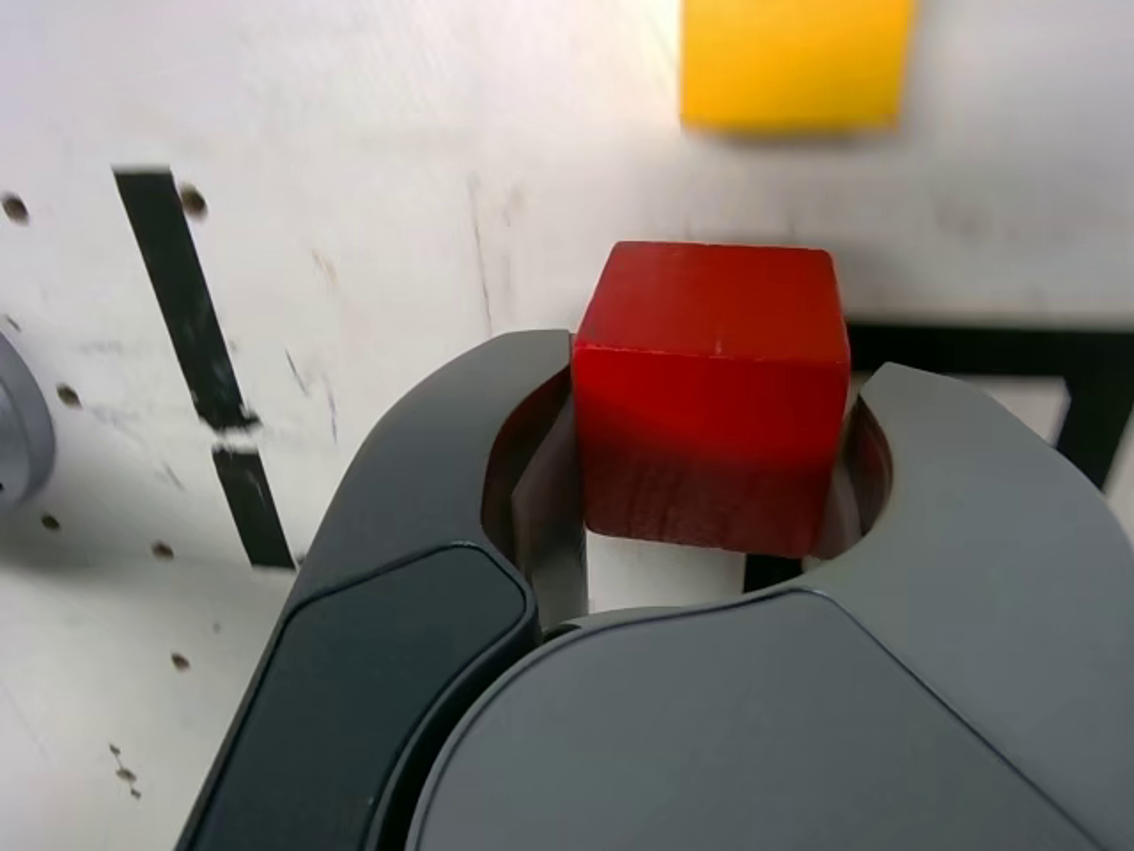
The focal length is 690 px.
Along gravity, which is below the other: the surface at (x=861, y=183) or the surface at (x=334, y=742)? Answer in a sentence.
The surface at (x=861, y=183) is lower.
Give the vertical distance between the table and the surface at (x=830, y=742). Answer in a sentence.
Its height is 146 mm.
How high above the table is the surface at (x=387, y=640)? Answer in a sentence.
It's 140 mm up.
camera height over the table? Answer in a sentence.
It's 185 mm up.
